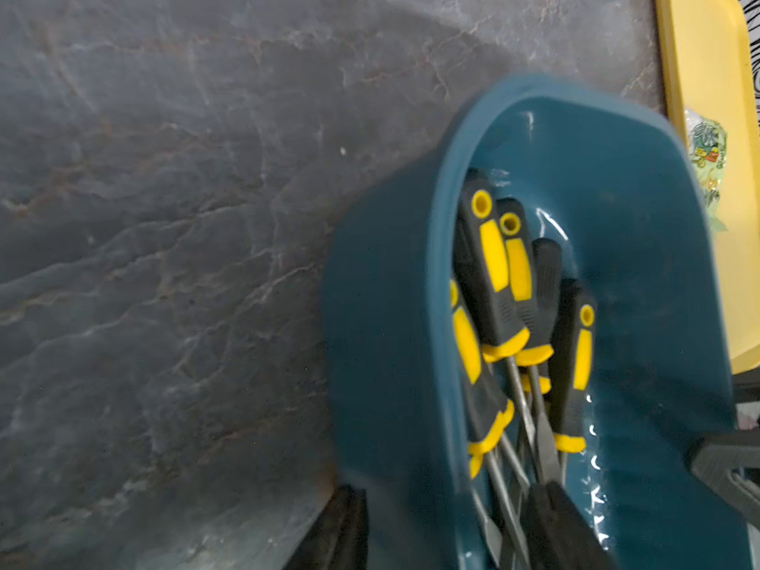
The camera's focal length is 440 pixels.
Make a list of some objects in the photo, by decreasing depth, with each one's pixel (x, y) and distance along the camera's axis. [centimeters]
- small plastic packet: [707, 144], 38.4 cm
- black and yellow screwdriver: [573, 338], 18.2 cm
- black and yellow screwdriver: [523, 283], 16.7 cm
- black and yellow screwdriver: [481, 263], 14.2 cm
- black and yellow screwdriver: [488, 413], 14.0 cm

